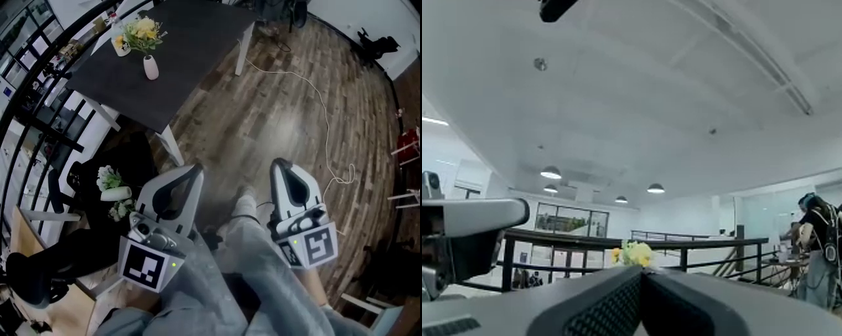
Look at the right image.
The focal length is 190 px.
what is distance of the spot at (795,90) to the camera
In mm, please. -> It's roughly 2352 mm from the lens.
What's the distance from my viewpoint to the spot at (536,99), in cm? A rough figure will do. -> Looks like 364 cm.
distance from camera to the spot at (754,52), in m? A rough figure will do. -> It's roughly 2.09 m from the lens.
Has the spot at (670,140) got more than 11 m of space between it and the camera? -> No.
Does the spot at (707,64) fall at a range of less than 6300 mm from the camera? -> Yes.
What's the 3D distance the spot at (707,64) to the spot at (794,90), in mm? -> I get 1562 mm.
